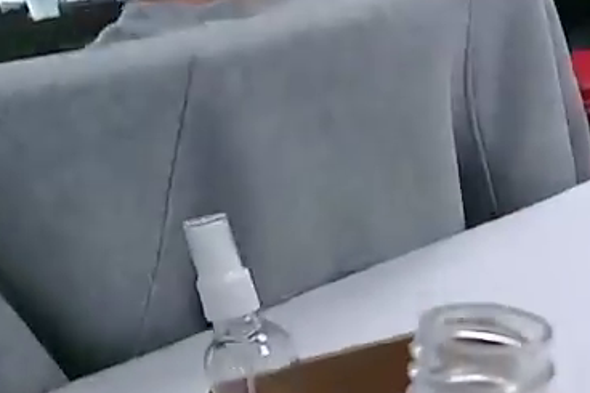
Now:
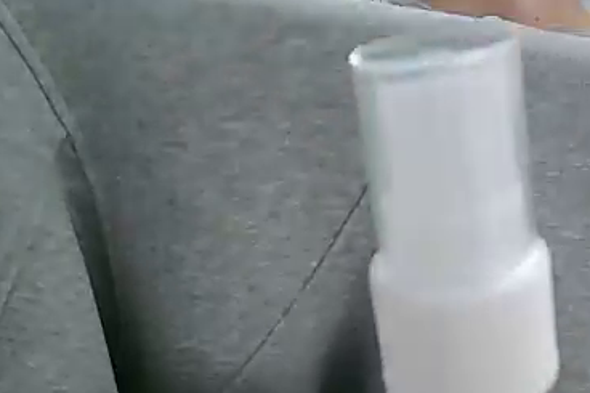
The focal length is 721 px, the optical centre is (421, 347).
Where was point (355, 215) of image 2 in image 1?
[172, 194]
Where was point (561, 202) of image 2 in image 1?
[309, 133]
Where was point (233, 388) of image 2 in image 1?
[140, 341]
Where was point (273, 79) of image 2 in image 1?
[73, 127]
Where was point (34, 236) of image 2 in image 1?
out of view
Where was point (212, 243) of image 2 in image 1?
[83, 249]
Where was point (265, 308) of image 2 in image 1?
[140, 279]
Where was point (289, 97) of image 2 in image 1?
[90, 134]
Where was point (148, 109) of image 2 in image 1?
out of view
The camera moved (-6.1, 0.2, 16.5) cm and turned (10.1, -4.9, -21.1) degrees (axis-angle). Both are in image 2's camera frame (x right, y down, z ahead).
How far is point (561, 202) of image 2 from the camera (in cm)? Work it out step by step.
In image 1: (309, 133)
Lens distortion: small
Corrected for the turn = (309, 133) rotated by (-10.1, 4.9, 21.1) degrees = (431, 250)
Parallax in x = 431 - 561 = -130 px
Pixels from centre = 431 - 421 = 10 px
Depth = (focal length * move right - pixels from centre * move ahead) / parallax = (721 * (-6.1) - 10 * 16.5) / (-130) = (-4398.1 - 165) / (-130) = -4563.1 / (-130) = 35.1 cm
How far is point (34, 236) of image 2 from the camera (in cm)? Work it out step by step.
In image 1: out of view, so can't triangulate
Depth ≈ 33.0 cm
